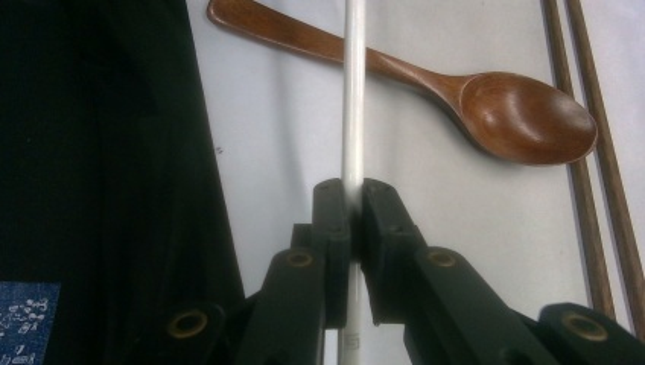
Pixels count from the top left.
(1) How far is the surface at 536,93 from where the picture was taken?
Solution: About 0.146 m.
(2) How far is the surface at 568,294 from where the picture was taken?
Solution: About 0.164 m.
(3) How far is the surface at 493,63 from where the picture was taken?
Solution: About 0.166 m.
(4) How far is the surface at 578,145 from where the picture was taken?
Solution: About 0.148 m.
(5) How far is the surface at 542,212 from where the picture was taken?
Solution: About 0.164 m.
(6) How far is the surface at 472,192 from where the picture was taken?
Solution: About 0.160 m.
